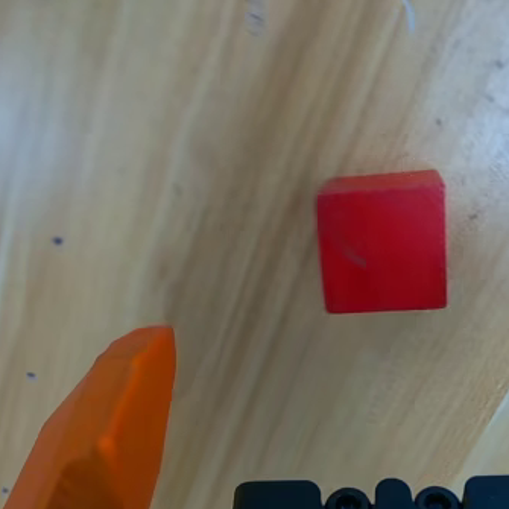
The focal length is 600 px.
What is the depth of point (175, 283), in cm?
24.7
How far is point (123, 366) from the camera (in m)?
0.111
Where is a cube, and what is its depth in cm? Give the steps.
Position in the image: (382, 243)
Edges: (320, 245), (446, 239)
Span in the image = sqrt((446 - 320)^2 + (245 - 239)^2) = 126 px
True span ≈ 3.9 cm
Distance from the camera = focal length * true span / span in the image = 600 * 3.9 / 126 = 18.6 cm
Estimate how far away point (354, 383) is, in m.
0.249
